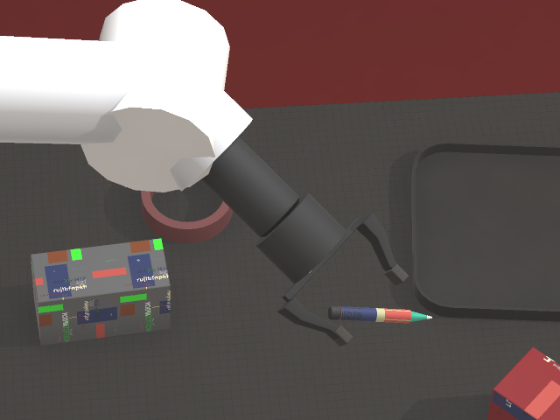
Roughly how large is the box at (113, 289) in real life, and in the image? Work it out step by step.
Real size ≈ 13.2 cm
Edge pixels: (34, 300), (169, 282)
Size in pixels = √((169 − 34)² + (300 − 282)²) = 136 px
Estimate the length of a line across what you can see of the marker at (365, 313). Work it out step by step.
Real size ≈ 9.0 cm
Edge pixels: (328, 312), (431, 317)
Size in pixels = √((431 − 328)² + (317 − 312)²) = 103 px
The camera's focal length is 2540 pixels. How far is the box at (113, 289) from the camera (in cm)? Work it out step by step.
Depth = focal length × real size ÷ size in pixels = 2540 × 13.2 ÷ 136 = 246.5 cm
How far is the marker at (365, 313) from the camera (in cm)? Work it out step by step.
Depth = focal length × real size ÷ size in pixels = 2540 × 9.0 ÷ 103 = 221.9 cm
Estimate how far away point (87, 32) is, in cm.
360.0
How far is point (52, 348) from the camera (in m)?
2.498
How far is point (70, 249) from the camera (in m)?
2.480
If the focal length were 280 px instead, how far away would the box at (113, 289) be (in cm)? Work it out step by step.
Depth = focal length × real size ÷ size in pixels = 280 × 13.2 ÷ 136 = 27.2 cm
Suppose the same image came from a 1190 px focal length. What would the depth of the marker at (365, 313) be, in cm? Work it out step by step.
Depth = focal length × real size ÷ size in pixels = 1190 × 9.0 ÷ 103 = 104.0 cm
